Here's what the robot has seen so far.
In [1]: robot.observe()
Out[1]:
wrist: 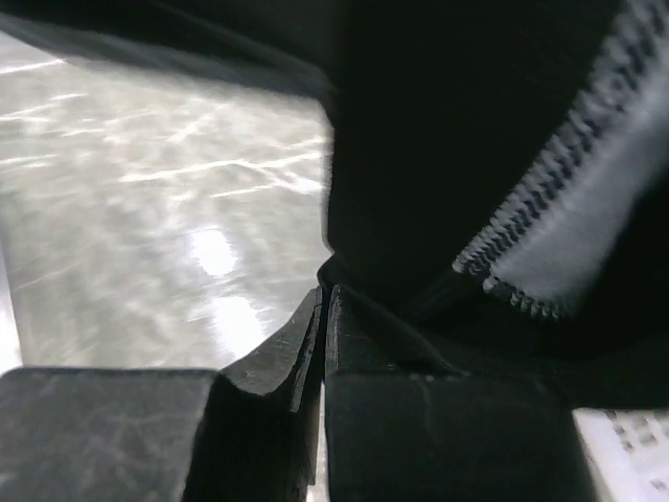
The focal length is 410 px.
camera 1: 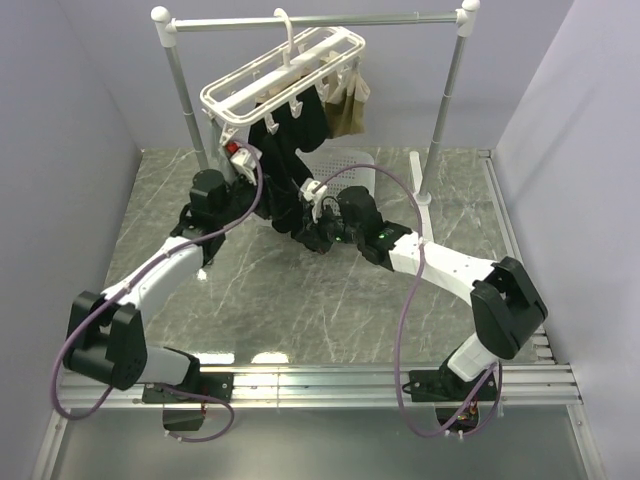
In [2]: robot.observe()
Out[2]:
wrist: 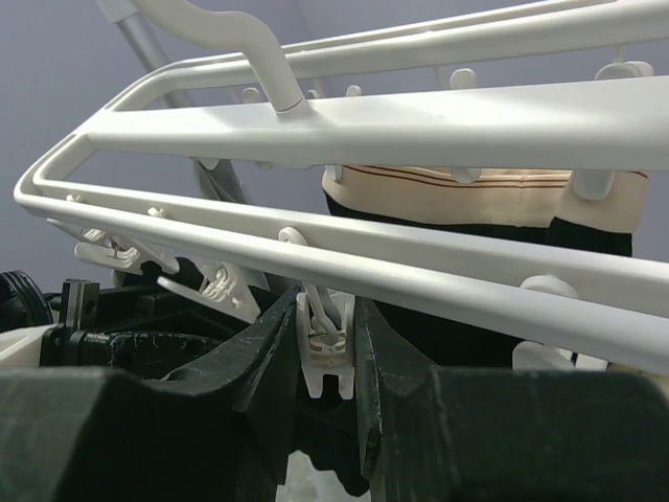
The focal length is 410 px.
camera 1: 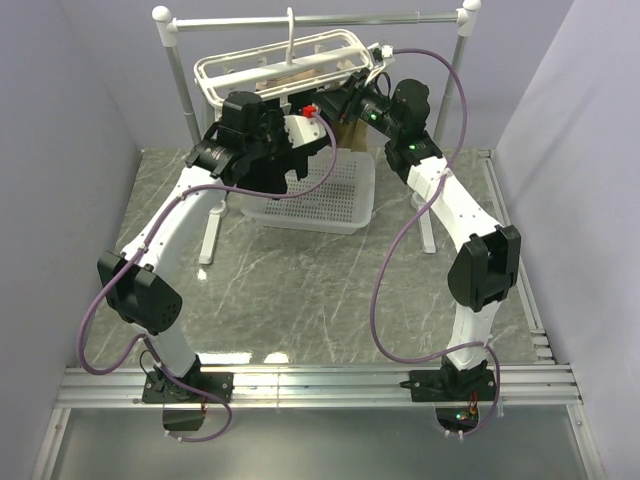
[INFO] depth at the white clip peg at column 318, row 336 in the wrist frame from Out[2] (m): 0.143
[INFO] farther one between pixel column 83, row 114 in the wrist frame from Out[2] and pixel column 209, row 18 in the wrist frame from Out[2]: pixel column 83, row 114 in the wrist frame from Out[2]
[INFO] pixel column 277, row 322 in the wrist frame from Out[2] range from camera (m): 0.110
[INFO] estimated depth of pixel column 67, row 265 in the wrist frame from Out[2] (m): 0.638
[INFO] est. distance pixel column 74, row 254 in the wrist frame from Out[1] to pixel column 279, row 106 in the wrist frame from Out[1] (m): 0.219
